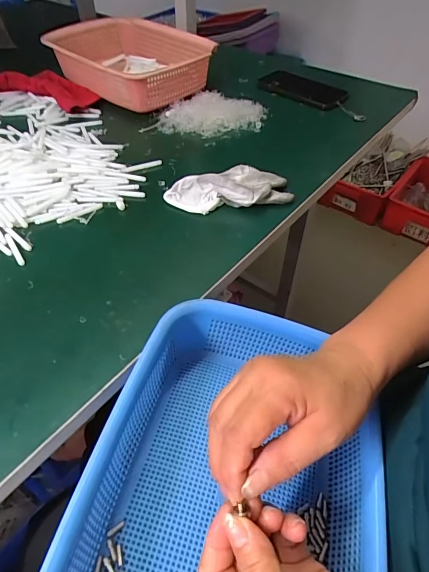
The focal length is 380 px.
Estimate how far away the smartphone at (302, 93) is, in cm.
68.5
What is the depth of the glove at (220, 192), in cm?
47.4
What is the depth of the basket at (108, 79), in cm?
70.0
